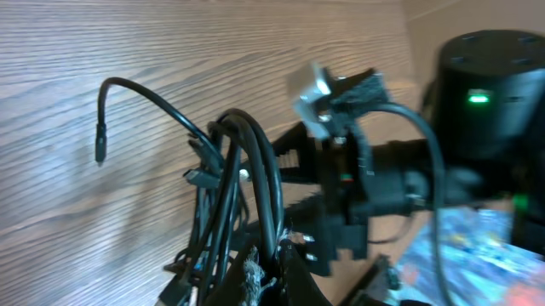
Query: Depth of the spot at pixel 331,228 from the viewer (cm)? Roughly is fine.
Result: About 17 cm from the camera.
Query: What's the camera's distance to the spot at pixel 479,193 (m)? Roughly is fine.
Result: Somewhere near 0.19 m.
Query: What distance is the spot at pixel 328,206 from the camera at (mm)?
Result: The camera is 173 mm from the spot at pixel 328,206.
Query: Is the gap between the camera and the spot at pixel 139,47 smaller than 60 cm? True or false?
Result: true
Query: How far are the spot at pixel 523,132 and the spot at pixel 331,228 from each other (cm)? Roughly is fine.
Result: Close to 12 cm.
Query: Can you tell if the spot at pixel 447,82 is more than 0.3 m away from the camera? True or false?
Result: false
